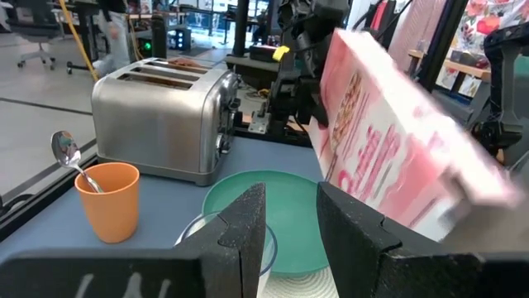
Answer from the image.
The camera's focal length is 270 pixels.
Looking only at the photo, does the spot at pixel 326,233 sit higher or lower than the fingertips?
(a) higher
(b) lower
(b)
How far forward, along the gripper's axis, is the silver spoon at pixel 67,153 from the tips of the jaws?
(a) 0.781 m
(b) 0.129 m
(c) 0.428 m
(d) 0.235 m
(d)
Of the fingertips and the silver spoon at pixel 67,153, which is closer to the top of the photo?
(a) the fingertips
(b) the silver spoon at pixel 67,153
(b)
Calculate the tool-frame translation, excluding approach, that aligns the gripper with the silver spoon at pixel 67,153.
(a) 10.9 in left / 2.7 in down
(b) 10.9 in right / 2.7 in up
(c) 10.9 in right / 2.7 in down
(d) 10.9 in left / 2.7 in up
(a)
